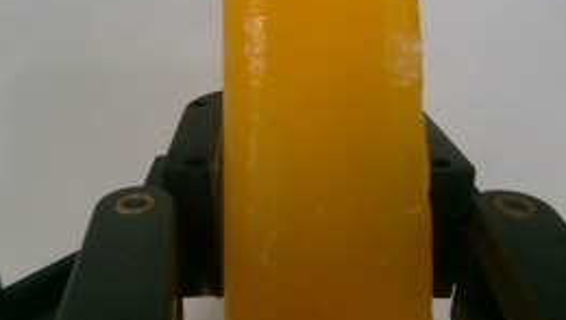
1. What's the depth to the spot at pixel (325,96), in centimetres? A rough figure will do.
Roughly 7 centimetres
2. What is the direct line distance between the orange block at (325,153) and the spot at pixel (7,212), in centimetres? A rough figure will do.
Roughly 13 centimetres
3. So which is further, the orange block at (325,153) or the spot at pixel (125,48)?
The spot at pixel (125,48)
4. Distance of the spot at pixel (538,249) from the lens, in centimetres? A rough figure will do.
Roughly 7 centimetres
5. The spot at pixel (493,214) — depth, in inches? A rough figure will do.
Roughly 3 inches
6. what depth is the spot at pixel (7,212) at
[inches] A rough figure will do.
Roughly 6 inches
